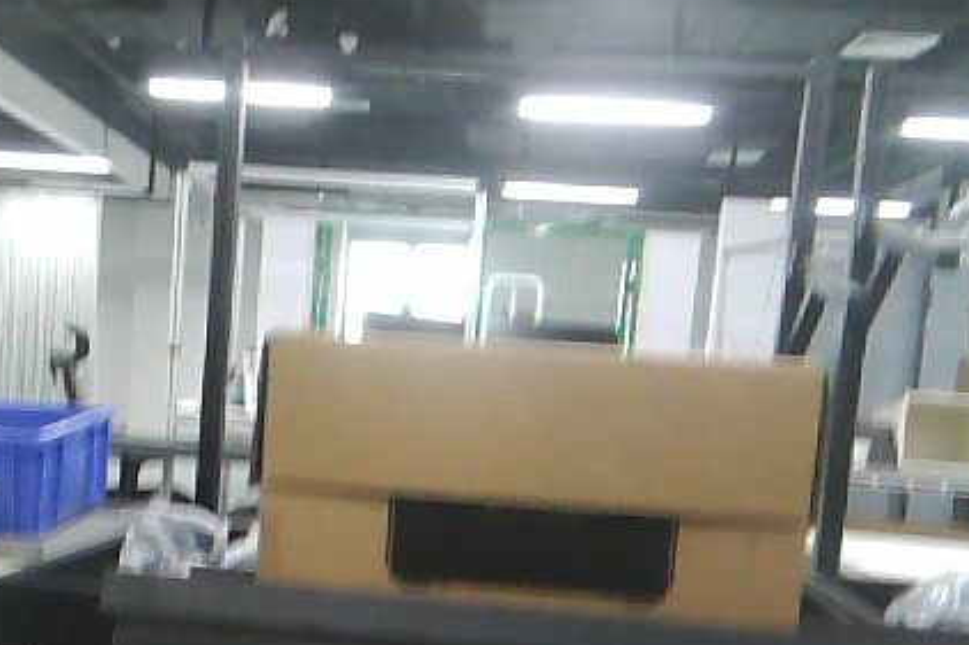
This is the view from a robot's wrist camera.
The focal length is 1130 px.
Input: Pretend the robot grabs the plastic bag at pixel column 173, row 538 and brings it to the cardboard box at pixel column 586, row 480. Does the gripper carry it left or right in the frame?
Output: right
Input: Looking at the gripper camera image, is the cardboard box at pixel column 586, row 480 narrower than 10 cm?
Output: Nope
Input: Which way, closer to the camera or farther from it, must the cardboard box at pixel column 586, row 480 be carried to arrive at the plastic bag at pixel column 173, row 538?
Output: farther
